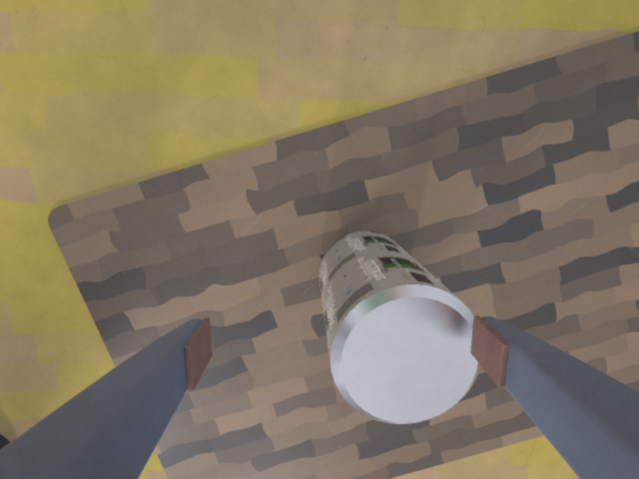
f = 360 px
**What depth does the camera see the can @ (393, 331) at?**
5.7 inches

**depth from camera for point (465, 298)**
10.9 inches

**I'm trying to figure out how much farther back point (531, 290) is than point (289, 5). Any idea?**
1.9 inches

